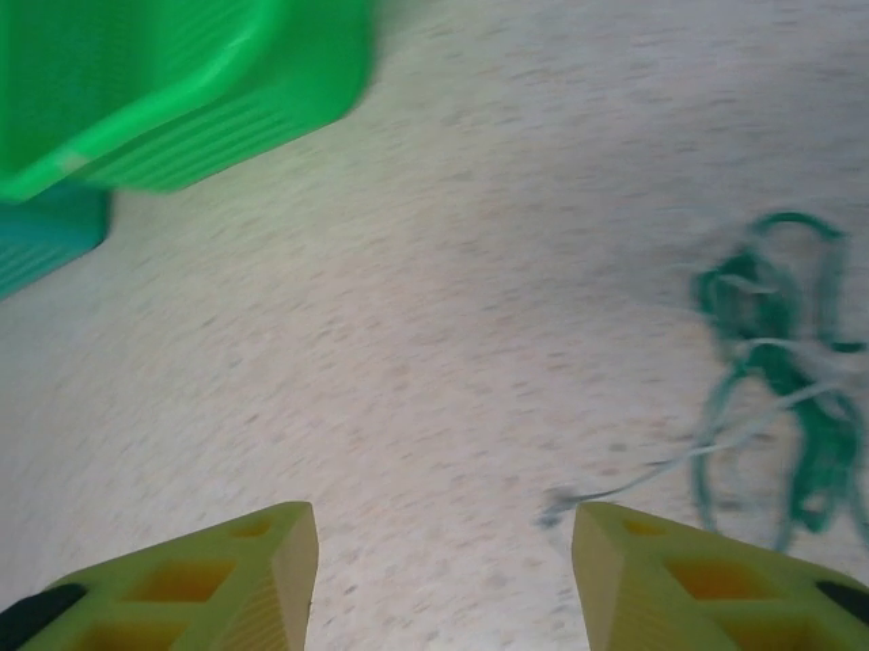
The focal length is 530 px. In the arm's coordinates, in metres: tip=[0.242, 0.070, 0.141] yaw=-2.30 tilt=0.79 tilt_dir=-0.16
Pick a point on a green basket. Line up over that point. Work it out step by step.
Green basket: at (131, 60)
Where the gripper would land: (605, 471)
Offset right in the image ~ -0.316 m
Offset up in the image ~ 0.286 m
Image right, in the arm's axes = (cos(yaw), sin(yaw)) = (cos(-2.30), sin(-2.30)) = (-0.666, -0.746)
Image up, in the arm's axes = (-sin(yaw), cos(yaw)) = (0.746, -0.666)
Move = offset right * image right + offset up * image up = -0.316 * (-0.666, -0.746) + 0.286 * (0.746, -0.666) = (0.424, 0.045) m
Target = tip + move = (0.242, 0.070) + (0.424, 0.045) = (0.666, 0.115) m
Distance to move = sqrt(0.424**2 + 0.045**2) = 0.426 m
Lined up before moving (within 0.02 m)? 0.426 >= 0.02, so no
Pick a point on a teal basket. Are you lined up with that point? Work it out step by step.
Teal basket: at (49, 229)
Where the gripper would land: (605, 471)
Offset right in the image ~ -0.352 m
Offset up in the image ~ 0.154 m
Image right, in the arm's axes = (cos(yaw), sin(yaw)) = (cos(-2.30), sin(-2.30)) = (-0.666, -0.746)
Image up, in the arm's axes = (-sin(yaw), cos(yaw)) = (0.746, -0.666)
Move = offset right * image right + offset up * image up = -0.352 * (-0.666, -0.746) + 0.154 * (0.746, -0.666) = (0.349, 0.160) m
Target = tip + move = (0.242, 0.070) + (0.349, 0.160) = (0.591, 0.230) m
Distance to move = sqrt(0.349**2 + 0.160**2) = 0.384 m
Lined up (within 0.02 m)? 0.384 >= 0.02, so no
